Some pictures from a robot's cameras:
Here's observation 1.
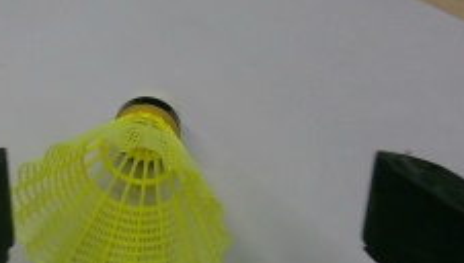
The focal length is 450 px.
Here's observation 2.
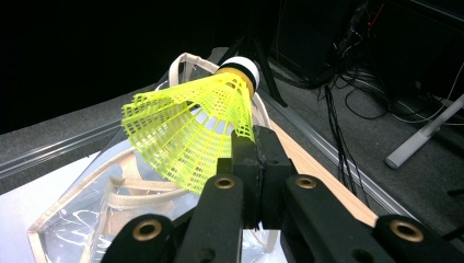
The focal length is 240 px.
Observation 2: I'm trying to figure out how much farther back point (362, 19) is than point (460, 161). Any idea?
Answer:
231 mm
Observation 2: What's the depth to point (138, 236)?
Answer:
56 mm
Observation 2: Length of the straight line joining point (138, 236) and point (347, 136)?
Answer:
1467 mm
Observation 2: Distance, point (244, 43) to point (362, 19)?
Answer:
804 mm
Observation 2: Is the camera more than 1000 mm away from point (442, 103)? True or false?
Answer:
true
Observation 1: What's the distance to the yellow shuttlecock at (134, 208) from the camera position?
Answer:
160 mm
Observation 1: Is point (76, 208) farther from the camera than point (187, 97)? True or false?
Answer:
false
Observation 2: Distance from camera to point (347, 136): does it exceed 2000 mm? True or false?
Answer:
false
